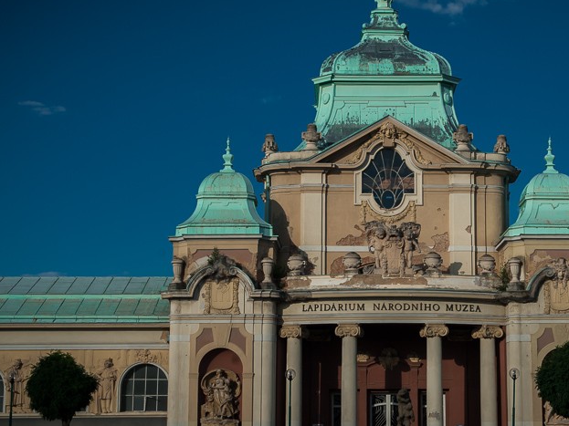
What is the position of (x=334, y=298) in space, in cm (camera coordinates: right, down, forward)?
(211, 360, 5109)

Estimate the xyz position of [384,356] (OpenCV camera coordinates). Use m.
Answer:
(4.48, 6.39, 54.25)

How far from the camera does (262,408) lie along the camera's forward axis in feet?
167

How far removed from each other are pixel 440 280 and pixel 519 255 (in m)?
3.93

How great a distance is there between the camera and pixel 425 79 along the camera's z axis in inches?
2249

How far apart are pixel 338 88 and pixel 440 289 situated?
1218 centimetres

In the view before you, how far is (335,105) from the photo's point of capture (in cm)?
5735

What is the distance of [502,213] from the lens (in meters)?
55.4

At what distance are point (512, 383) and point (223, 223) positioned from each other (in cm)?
1408

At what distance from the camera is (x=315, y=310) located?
2029 inches

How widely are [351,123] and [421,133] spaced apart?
365cm

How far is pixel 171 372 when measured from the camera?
170ft

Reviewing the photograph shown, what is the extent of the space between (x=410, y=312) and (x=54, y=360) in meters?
14.6

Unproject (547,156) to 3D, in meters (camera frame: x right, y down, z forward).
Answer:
(12.24, -2.64, 56.36)

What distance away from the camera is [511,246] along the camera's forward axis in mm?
52923

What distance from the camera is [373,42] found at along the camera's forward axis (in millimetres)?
59111

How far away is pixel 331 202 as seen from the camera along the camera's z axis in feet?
180

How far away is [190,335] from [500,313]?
13208mm
